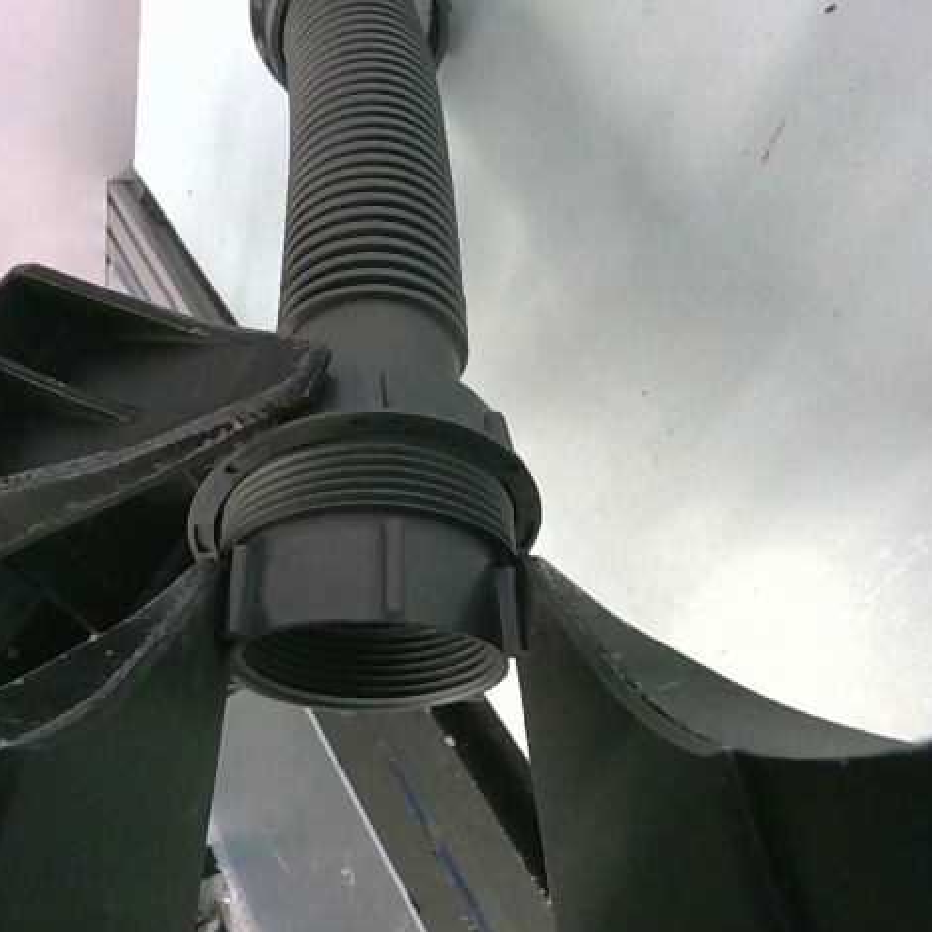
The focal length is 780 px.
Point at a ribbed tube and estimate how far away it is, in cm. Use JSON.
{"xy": [369, 213], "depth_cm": 18.0}
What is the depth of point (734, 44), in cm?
19.3
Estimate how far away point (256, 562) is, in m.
0.13
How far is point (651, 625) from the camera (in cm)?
25.1
